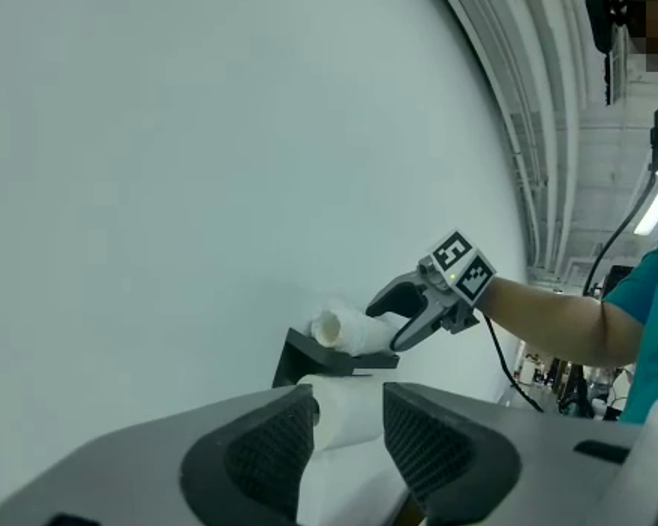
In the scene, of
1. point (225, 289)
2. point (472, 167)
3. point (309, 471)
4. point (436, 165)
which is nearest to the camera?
point (225, 289)

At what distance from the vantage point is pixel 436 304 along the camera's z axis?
0.300 metres

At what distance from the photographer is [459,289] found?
27.8 centimetres

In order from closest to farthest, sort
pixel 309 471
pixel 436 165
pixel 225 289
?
pixel 225 289 → pixel 309 471 → pixel 436 165

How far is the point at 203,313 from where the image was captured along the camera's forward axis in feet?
0.803

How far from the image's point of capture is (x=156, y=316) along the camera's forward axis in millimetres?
211

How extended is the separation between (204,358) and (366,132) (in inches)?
17.77

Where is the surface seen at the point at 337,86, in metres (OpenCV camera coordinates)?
(0.011, -0.312, 0.344)

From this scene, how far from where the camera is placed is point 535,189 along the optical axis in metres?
1.524

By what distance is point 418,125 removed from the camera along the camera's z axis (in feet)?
1.689

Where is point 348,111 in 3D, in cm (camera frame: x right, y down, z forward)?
(3.1, -27.1, 36.4)

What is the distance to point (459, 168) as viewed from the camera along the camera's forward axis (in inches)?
27.45

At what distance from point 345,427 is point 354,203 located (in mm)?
343

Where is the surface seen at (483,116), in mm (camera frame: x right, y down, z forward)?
(794, -791, 928)

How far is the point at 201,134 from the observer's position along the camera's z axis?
0.228 meters

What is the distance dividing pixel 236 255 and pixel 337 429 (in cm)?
24.5

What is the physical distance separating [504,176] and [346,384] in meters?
1.685

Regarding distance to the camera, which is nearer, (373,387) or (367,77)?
(373,387)

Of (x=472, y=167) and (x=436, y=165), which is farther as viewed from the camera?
(x=472, y=167)

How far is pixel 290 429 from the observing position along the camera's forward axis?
78mm

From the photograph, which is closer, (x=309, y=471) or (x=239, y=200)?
(x=239, y=200)

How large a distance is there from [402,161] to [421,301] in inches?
12.47

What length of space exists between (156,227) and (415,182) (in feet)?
1.707
